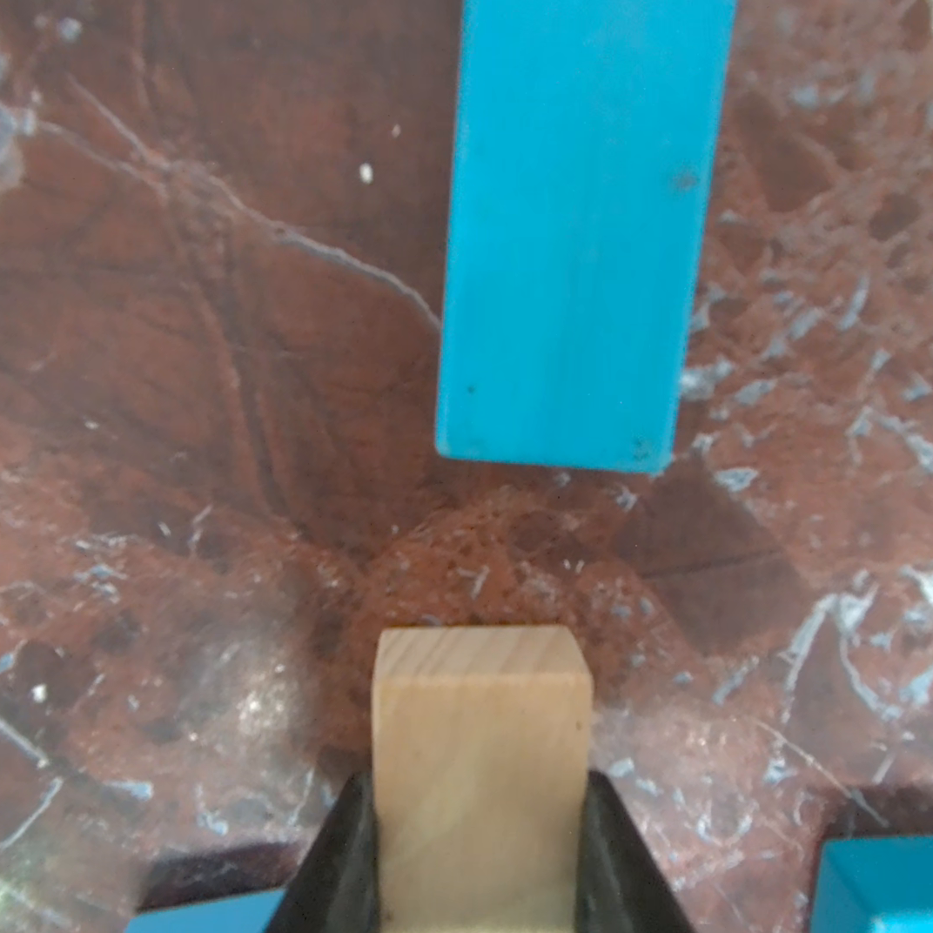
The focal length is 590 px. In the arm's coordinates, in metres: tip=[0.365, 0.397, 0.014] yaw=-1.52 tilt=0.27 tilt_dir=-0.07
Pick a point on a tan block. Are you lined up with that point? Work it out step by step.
Tan block: pixel (482, 732)
Going straight down, the gripper lands at: (480, 792)
Error right in the picture ≈ -0.001 m
Error up in the picture ≈ 0.019 m
Picture right, in the arm's axes = (cos(yaw), sin(yaw)) = (cos(-1.52), sin(-1.52)) = (0.051, -0.999)
Picture up, in the arm's axes = (-sin(yaw), cos(yaw)) = (0.999, 0.051)
Move = error right * picture right + error up * picture up = -0.001 * (0.051, -0.999) + 0.019 * (0.999, 0.051) = (0.019, 0.002) m
Goal = tip + move = (0.365, 0.397) + (0.019, 0.002) = (0.384, 0.399) m
Distance to move = sqrt(0.019^2 + 0.002^2) = 0.019 m
Lined up (within 0.02 m)? 0.019 < 0.02, so yes
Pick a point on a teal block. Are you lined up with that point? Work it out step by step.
Teal block: pixel (580, 205)
Going straight down, the gripper lands at: (480, 792)
Error right in the picture ≈ 0.010 m
Error up in the picture ≈ 0.082 m
Picture right, in the arm's axes = (cos(yaw), sin(yaw)) = (cos(-1.52), sin(-1.52)) = (0.051, -0.999)
Picture up, in the arm's axes = (-sin(yaw), cos(yaw)) = (0.999, 0.051)
Move = error right * picture right + error up * picture up = 0.010 * (0.051, -0.999) + 0.082 * (0.999, 0.051) = (0.082, -0.006) m
Goal = tip + move = (0.365, 0.397) + (0.082, -0.006) = (0.447, 0.391) m
Distance to move = sqrt(0.082^2 + (-0.006)^2) = 0.082 m
Lined up (within 0.02 m)? 0.082 >= 0.02, so no
